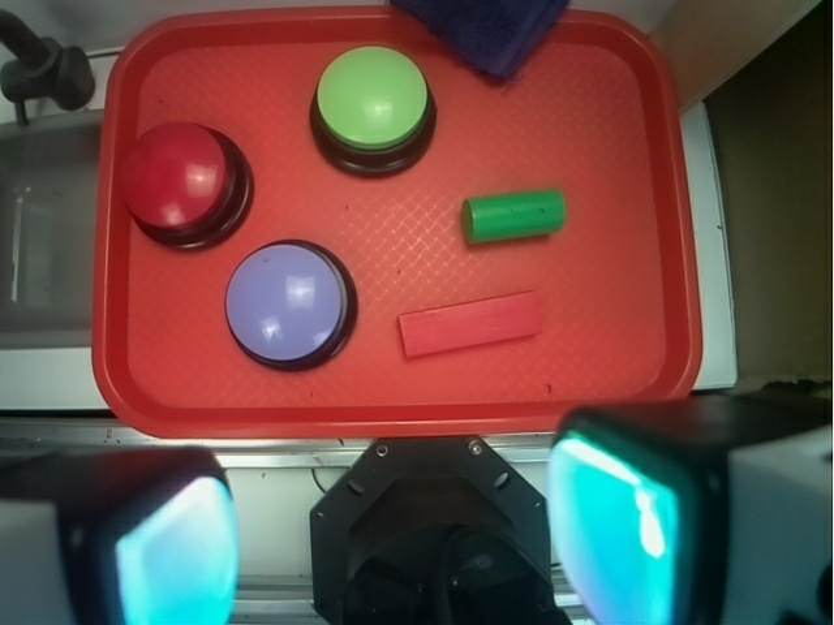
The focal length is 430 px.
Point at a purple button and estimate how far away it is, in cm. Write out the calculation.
Location: (287, 304)
Edge pixels: (244, 352), (337, 259)
Apparent size = √((337 - 244)² + (352 - 259)²) = 132 px
Real size ≈ 8.0 cm
Distance = focal length × real size / apparent size = 430 × 8.0 / 132 = 26.1 cm
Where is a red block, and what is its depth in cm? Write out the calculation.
Location: (469, 323)
Edge pixels: (402, 337), (540, 311)
Apparent size = √((540 - 402)² + (337 - 311)²) = 140 px
Real size ≈ 9.3 cm
Distance = focal length × real size / apparent size = 430 × 9.3 / 140 = 28.6 cm
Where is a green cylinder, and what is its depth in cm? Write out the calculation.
Location: (514, 215)
Edge pixels: (463, 222), (566, 209)
Apparent size = √((566 - 463)² + (222 - 209)²) = 104 px
Real size ≈ 6.5 cm
Distance = focal length × real size / apparent size = 430 × 6.5 / 104 = 26.9 cm
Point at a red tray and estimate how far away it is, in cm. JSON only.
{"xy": [613, 378], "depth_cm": 28.9}
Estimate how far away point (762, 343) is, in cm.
28.0
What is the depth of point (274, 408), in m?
0.284
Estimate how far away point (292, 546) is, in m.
0.279
